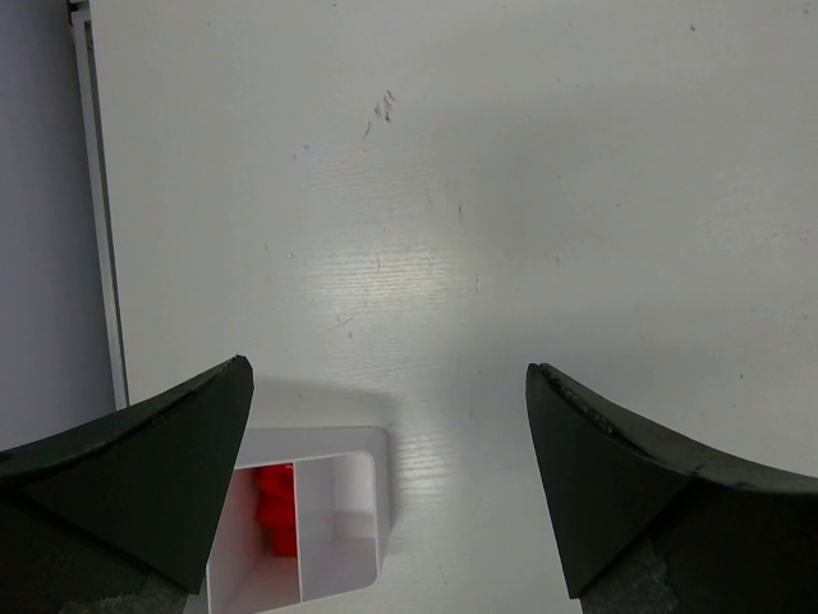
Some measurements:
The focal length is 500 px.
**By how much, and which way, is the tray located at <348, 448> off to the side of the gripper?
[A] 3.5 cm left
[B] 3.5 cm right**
A

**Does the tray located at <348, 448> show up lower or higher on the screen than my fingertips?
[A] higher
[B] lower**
B

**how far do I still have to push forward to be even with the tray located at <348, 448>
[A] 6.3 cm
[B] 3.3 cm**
A

